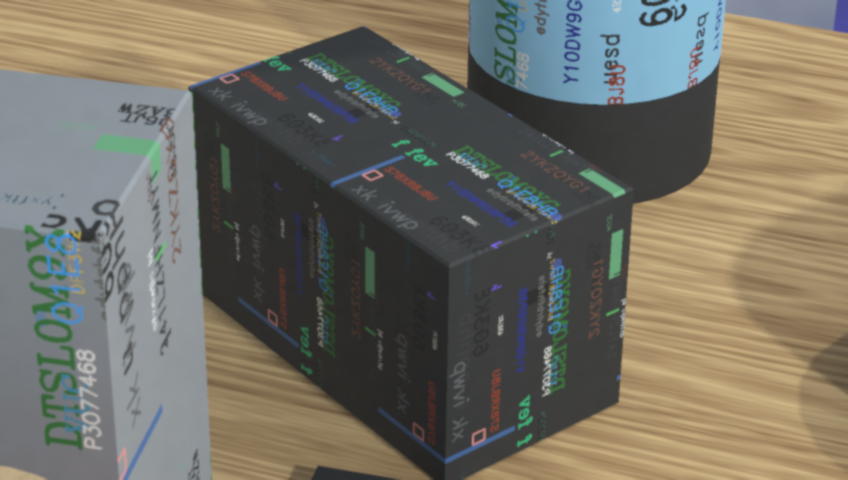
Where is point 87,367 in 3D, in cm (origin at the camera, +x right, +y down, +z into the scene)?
(-6.9, 2.6, 45.7)

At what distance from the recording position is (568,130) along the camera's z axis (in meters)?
0.752

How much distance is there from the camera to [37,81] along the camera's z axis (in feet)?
1.615

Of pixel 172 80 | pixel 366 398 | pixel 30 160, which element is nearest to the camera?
pixel 30 160

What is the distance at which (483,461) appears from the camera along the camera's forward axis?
64.2 cm

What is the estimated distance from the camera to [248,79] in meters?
0.681

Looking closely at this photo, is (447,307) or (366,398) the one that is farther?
(366,398)

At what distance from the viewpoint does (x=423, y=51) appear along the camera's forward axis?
862 mm

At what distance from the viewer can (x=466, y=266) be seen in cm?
60.0

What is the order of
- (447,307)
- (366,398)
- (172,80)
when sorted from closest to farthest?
(447,307) → (366,398) → (172,80)

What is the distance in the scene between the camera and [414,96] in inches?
26.52

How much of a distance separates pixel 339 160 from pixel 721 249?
0.535ft

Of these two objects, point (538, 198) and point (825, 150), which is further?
point (825, 150)

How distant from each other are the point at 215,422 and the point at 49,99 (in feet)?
0.645

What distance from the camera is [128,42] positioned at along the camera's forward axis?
86.5 cm

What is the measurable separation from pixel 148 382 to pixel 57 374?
29 millimetres

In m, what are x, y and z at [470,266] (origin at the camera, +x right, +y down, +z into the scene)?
(0.012, 0.007, 0.601)

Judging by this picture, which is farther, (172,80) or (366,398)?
(172,80)

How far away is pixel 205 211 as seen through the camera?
2.286 ft

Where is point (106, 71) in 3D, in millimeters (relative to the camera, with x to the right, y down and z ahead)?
(-120, -64, 845)

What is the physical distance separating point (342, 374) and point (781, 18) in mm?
1860

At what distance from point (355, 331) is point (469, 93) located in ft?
0.273
